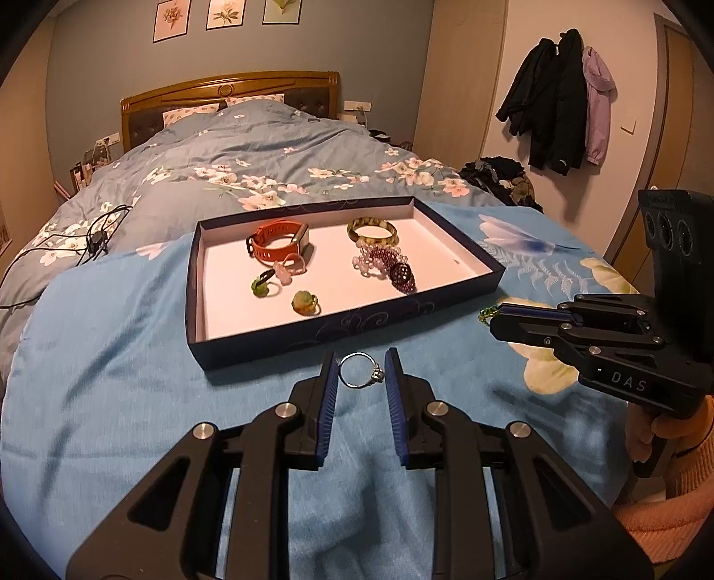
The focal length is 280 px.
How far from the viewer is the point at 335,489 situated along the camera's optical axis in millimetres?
125

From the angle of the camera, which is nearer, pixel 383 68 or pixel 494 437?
pixel 494 437

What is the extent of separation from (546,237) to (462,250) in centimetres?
25.5

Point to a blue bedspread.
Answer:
[112, 402]

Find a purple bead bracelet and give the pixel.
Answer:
[388, 268]

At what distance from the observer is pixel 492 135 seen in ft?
5.368

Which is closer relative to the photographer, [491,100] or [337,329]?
[337,329]

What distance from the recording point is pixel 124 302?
7.85 inches

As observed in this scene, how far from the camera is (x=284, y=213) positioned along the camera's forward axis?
0.320m

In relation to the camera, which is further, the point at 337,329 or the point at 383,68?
the point at 383,68

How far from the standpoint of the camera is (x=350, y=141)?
1.134 metres

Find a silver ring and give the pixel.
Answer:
(360,370)

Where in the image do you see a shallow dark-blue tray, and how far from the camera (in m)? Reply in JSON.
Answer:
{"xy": [348, 330], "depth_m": 0.209}

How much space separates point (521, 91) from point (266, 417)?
6.166 feet

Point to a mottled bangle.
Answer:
(373, 230)

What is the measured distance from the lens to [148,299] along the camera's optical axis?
207 mm

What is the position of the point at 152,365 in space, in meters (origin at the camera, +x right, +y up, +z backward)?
(-0.160, -0.060, -0.162)

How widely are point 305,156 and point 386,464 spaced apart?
3.518 ft

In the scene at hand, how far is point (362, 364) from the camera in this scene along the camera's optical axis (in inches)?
7.75

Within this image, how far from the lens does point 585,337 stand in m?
0.105

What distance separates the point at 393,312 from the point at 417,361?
0.043 meters

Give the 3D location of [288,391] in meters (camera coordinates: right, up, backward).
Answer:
(-0.048, -0.070, -0.172)

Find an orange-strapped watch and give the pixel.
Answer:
(277,243)
